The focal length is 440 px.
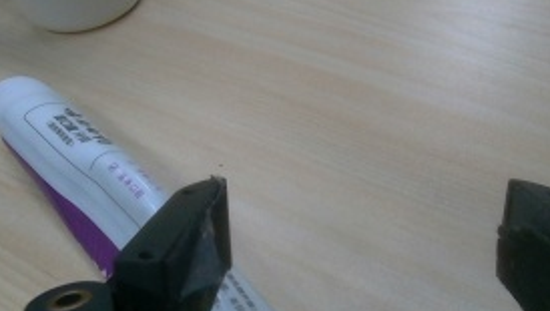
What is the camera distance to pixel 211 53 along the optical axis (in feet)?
0.768

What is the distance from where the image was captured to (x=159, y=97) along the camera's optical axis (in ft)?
0.718

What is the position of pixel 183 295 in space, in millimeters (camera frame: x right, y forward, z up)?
(-14, 71, -22)

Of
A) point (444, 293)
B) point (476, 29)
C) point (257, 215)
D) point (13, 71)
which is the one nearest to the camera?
point (444, 293)

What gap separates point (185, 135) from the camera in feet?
0.657

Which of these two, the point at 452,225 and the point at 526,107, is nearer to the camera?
the point at 452,225

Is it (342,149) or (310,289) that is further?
(342,149)

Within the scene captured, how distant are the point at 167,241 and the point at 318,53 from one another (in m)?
0.168

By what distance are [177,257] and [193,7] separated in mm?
222

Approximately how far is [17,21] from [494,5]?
0.904 feet

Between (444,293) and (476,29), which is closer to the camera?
(444,293)

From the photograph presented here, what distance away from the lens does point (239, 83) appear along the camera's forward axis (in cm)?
21.6

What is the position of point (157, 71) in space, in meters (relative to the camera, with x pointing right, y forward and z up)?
(-0.058, 0.231, 0.042)

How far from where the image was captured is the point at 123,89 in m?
0.227

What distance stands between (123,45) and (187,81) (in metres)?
0.053

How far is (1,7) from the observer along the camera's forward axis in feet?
0.967

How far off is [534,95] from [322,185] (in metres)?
0.103

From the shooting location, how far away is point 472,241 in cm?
14.5

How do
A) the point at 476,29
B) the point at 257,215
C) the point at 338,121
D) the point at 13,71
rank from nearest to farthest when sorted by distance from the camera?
1. the point at 257,215
2. the point at 338,121
3. the point at 476,29
4. the point at 13,71

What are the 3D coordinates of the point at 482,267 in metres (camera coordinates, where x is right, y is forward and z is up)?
(0.070, 0.139, -0.038)

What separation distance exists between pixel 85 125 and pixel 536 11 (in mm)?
220

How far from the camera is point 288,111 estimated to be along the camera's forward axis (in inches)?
7.85

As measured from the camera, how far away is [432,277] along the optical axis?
140 millimetres
